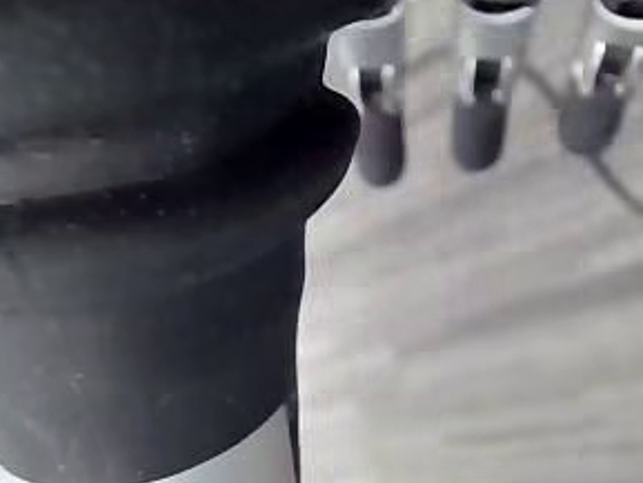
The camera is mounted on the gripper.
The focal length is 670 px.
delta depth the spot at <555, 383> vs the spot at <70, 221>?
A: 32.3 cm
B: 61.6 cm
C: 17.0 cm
B
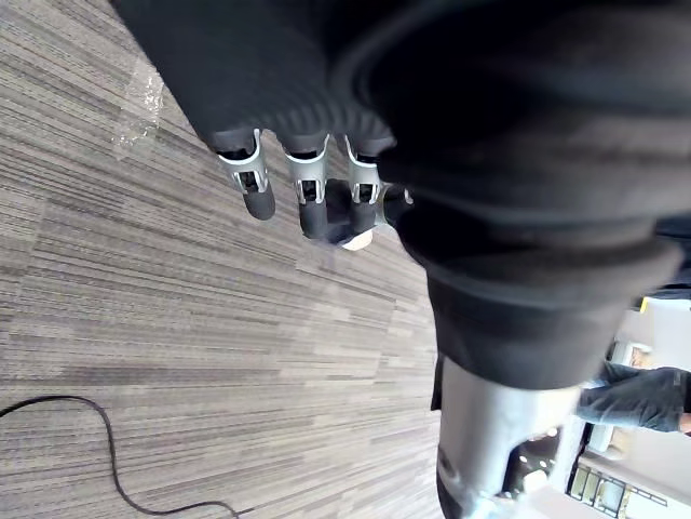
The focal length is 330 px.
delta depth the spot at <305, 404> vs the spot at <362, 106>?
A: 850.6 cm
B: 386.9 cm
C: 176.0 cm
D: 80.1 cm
D
